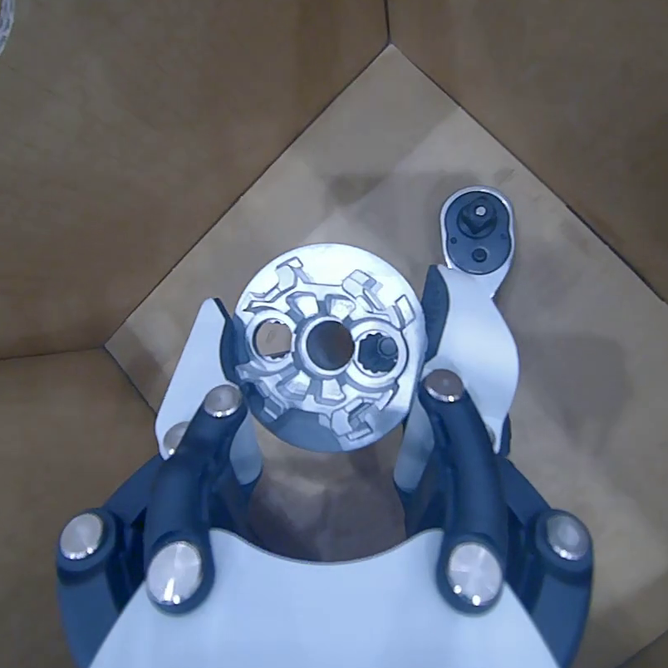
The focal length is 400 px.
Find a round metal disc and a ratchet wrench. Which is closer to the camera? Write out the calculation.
Round metal disc: pixel (324, 357), depth ~ 11.3 cm
Ratchet wrench: pixel (477, 231), depth ~ 16.3 cm
Comparison: 11.3 < 16.3
Answer: round metal disc
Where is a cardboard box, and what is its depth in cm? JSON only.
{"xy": [76, 175], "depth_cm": 12.0}
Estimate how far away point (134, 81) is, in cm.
10.9
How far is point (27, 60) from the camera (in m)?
0.085
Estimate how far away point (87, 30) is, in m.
0.088
